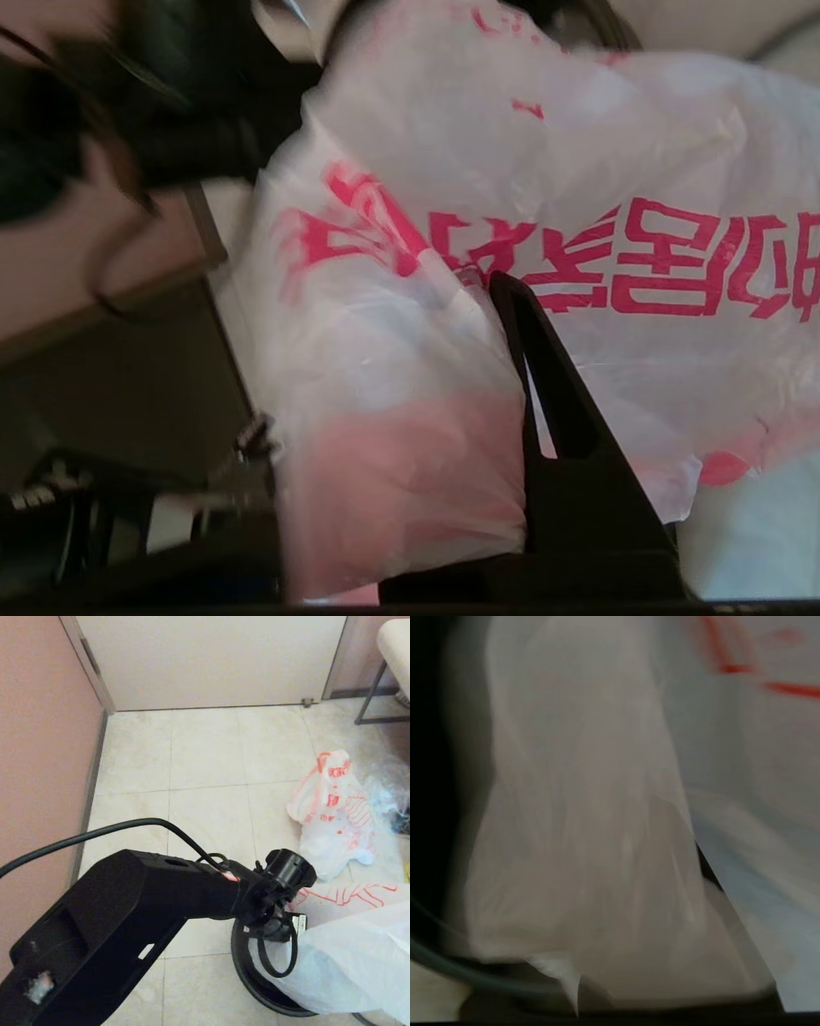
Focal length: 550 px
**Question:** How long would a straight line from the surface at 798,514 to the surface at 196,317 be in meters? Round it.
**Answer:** The distance separating the surface at 798,514 and the surface at 196,317 is roughly 1.01 m.

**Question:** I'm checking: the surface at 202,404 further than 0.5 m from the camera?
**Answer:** Yep

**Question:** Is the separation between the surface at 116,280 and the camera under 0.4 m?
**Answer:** Nope

